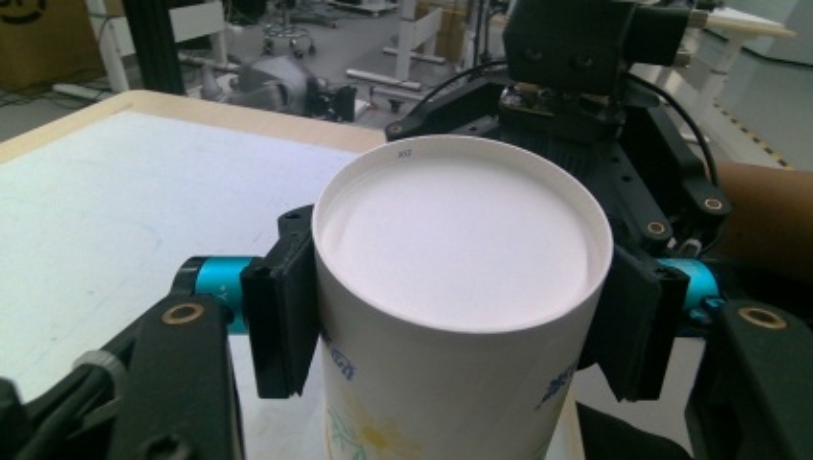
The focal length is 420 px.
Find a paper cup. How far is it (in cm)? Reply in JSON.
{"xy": [461, 230], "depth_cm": 8.8}
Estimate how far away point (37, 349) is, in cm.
24.0
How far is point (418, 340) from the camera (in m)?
0.07
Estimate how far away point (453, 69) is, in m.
3.05
